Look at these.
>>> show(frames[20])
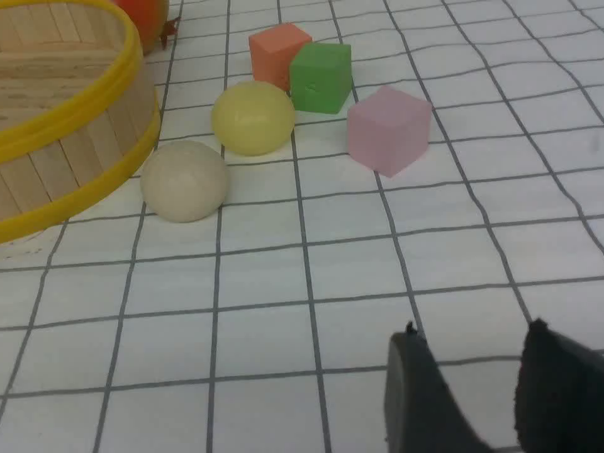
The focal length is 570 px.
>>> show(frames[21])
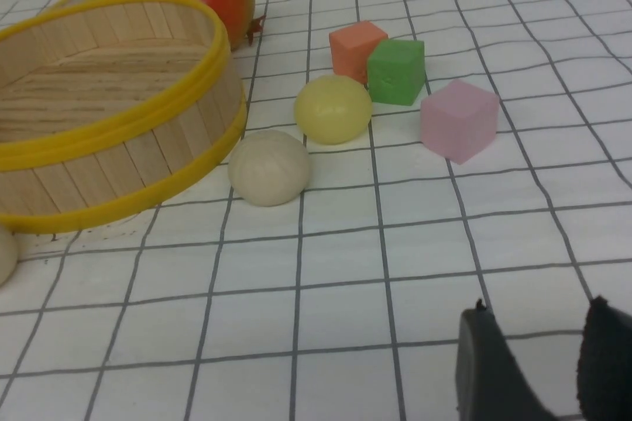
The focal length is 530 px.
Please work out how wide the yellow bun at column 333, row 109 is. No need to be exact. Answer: 6cm
